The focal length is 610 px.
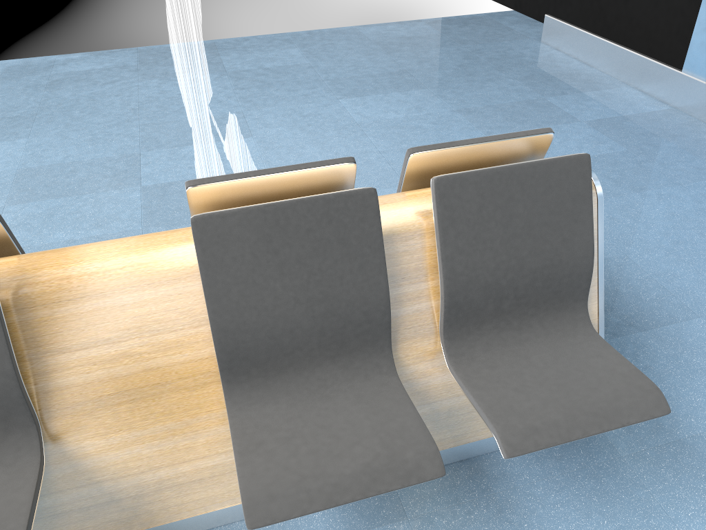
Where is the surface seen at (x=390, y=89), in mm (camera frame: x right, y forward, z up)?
(298, 4854, 1393)

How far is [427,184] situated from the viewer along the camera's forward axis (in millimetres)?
1955

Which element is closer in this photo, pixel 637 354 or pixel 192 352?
pixel 192 352

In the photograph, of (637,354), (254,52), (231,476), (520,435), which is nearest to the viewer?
(520,435)

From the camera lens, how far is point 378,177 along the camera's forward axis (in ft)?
11.9

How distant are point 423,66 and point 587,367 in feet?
13.4

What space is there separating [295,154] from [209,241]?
244cm

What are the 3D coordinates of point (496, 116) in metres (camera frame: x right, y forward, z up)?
(1.02, 4.35, 1.06)

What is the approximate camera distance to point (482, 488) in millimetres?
1895

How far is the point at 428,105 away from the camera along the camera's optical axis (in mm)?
4556

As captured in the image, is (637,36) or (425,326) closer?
(425,326)

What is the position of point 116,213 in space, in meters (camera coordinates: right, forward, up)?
(-1.29, 3.33, 0.28)

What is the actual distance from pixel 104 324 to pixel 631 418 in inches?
55.3

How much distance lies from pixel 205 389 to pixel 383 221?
684mm

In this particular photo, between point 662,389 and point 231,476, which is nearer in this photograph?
point 231,476

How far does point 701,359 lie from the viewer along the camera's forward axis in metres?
2.33

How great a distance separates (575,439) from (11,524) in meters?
1.37

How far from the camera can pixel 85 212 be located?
11.0 feet

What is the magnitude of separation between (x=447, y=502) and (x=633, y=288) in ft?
4.64

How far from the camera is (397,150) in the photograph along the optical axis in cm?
391

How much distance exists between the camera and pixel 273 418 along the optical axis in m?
1.64

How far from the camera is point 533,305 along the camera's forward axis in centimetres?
186

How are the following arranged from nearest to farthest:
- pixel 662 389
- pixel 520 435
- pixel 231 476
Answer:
1. pixel 520 435
2. pixel 231 476
3. pixel 662 389
